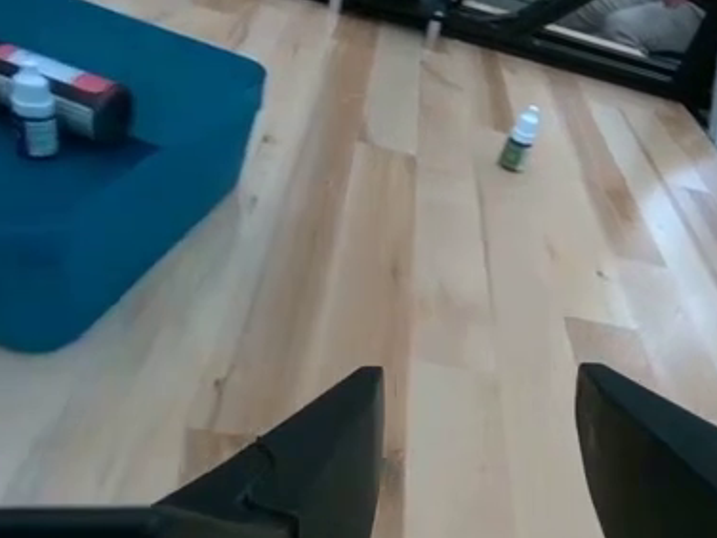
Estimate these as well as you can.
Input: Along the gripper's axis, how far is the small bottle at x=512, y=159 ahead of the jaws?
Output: 0.375 metres
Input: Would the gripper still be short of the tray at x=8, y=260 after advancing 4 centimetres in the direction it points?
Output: Yes
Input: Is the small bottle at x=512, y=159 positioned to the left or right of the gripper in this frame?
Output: Right
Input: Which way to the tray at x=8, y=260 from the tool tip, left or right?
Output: Left
